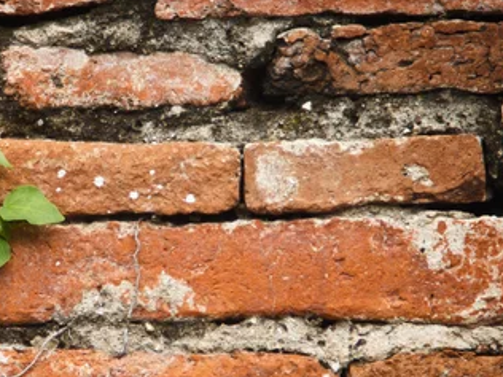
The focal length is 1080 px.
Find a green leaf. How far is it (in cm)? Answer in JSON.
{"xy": [29, 207], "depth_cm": 41.6}
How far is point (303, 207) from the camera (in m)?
0.426
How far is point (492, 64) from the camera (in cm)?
42.6
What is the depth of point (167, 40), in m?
0.433
